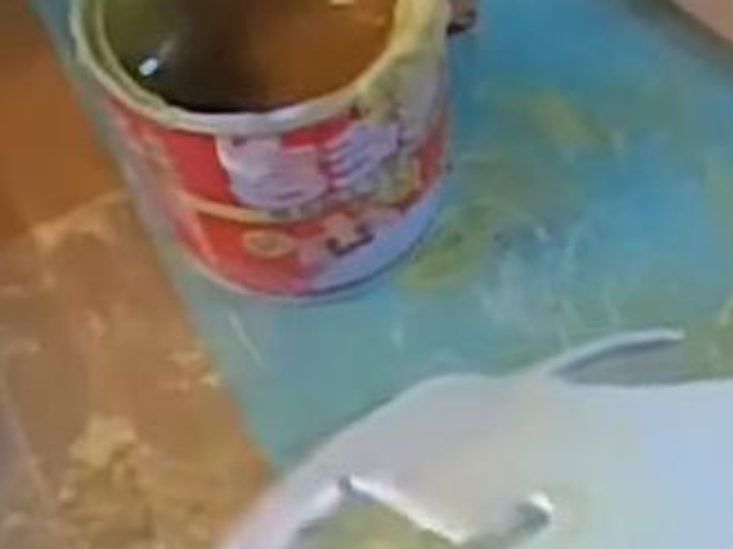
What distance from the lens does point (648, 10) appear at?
36.8 centimetres

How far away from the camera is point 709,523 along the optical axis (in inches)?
7.10

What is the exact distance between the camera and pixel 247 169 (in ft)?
0.981

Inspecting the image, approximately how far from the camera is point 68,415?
13.69 inches

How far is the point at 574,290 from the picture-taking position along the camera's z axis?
0.345 meters

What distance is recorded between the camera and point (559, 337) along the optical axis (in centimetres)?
34.0

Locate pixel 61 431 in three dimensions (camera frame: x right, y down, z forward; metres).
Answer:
(-0.061, 0.031, 0.347)

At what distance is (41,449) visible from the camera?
34.6 cm

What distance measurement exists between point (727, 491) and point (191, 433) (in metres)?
0.176

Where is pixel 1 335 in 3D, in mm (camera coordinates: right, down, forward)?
(-75, 12, 359)

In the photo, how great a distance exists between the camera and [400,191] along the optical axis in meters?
0.325

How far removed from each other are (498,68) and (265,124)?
3.59 inches

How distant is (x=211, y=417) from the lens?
0.342 m

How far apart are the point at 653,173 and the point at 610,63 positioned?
28 mm

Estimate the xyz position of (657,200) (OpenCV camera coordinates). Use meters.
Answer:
(0.061, -0.016, 0.350)

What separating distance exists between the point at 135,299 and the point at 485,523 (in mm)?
186
